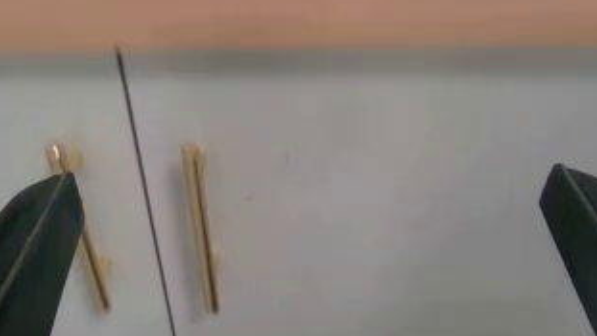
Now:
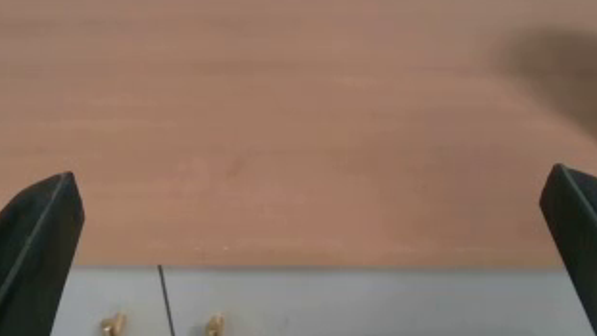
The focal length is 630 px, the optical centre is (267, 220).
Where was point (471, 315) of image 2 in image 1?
[523, 142]
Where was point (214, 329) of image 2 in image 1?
[194, 163]
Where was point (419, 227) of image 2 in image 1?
out of view
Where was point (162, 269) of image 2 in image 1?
[123, 65]
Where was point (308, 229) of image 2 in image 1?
[314, 0]
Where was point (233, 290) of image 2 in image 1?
[217, 97]
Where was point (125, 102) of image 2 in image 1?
out of view
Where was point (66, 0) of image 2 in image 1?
out of view
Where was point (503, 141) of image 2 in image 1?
out of view
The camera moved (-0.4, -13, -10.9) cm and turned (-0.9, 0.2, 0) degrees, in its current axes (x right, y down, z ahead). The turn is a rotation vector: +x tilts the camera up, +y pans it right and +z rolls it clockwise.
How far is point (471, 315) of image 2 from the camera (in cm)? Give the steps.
In image 1: (523, 142)
Lens distortion: small
Corrected for the turn = (523, 142) rotated by (0.9, -0.2, 0) degrees = (521, 132)
Parallax in y = 132 - 315 = -183 px
Pixels from centre = 132 - 220 = -88 px
Depth = (focal length * move down - pixels from centre * move ahead) / parallax = (630 * (-13) - (-88) * (-10.9)) / (-183) = (-8190 - 959.2) / (-183) = -9149.2 / (-183) = 50.0 cm
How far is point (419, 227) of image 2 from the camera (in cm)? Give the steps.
In image 1: out of view, so can't triangulate
Estimated depth ≈ 44.7 cm
